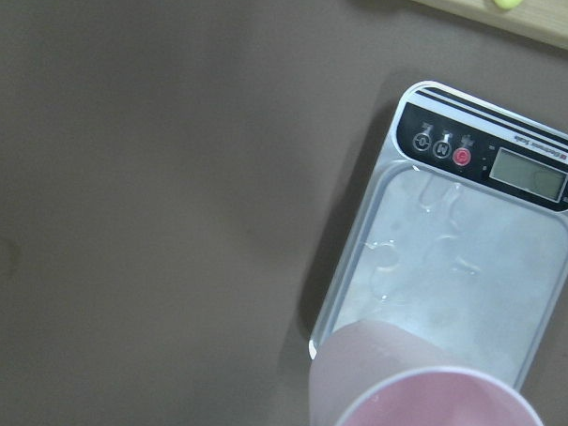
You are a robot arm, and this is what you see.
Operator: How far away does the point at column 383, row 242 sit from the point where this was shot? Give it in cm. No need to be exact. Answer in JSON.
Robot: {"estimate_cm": 27}
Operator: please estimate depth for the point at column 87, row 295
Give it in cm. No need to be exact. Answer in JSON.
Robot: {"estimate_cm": 30}
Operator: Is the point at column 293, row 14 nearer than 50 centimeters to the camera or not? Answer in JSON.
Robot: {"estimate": true}
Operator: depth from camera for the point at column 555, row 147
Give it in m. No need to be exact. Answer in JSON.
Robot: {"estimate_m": 0.29}
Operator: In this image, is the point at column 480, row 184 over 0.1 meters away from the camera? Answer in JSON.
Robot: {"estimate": true}
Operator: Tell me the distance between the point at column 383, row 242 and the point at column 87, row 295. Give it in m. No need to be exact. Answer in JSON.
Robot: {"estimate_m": 0.20}
